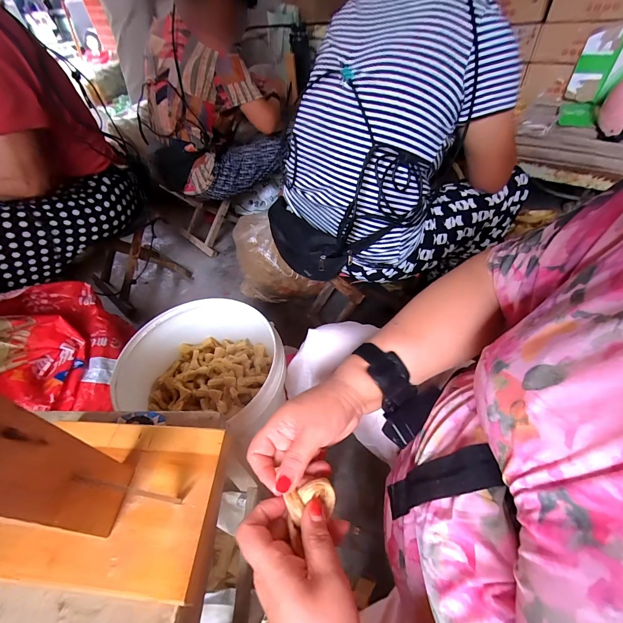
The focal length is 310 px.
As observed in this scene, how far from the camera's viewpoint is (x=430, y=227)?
705mm

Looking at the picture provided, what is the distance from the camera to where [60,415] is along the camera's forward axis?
0.40 metres

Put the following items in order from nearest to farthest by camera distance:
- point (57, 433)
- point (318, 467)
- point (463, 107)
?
point (57, 433)
point (318, 467)
point (463, 107)

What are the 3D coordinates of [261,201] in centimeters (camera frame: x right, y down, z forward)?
(-22.0, -48.0, 136.0)

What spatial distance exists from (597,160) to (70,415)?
130.0 centimetres

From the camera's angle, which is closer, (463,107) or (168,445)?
(168,445)

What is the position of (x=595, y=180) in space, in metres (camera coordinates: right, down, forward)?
(0.743, -0.342, 0.814)

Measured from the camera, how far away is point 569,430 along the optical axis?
6.52 inches

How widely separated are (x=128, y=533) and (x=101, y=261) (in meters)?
1.25

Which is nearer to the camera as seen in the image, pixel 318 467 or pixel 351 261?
pixel 318 467

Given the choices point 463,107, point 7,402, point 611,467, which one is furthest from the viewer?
point 463,107

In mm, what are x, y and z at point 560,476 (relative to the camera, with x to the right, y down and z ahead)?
(133, 88, 166)

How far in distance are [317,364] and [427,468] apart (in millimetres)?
202

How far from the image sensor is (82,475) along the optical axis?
0.25m

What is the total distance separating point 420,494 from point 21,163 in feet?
3.21

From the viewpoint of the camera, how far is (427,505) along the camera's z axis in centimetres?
26.4

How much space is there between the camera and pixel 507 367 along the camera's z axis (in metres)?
0.21

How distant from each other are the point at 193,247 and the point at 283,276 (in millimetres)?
591

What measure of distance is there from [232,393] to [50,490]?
379mm

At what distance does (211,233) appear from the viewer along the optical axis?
1.31m

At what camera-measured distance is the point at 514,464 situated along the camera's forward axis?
188 mm

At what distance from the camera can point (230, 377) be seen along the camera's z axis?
625 mm

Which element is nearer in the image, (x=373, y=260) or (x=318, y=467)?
(x=318, y=467)
